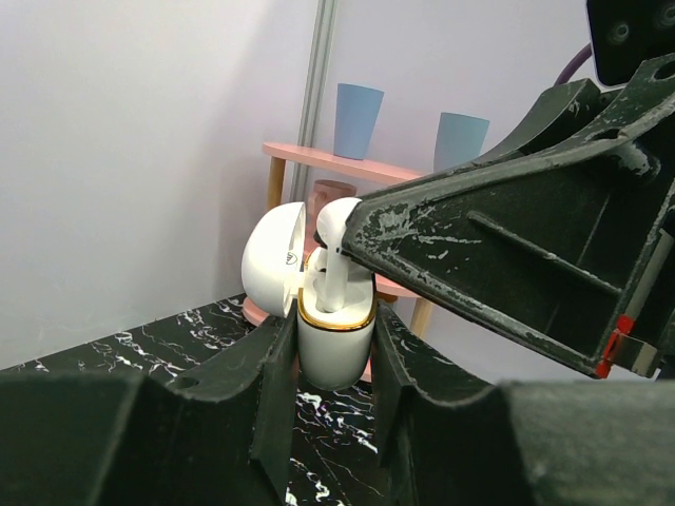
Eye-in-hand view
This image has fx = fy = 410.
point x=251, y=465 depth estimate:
0.062 m
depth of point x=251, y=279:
0.110 m
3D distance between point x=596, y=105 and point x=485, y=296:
0.099 m
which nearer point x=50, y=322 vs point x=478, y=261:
point x=478, y=261
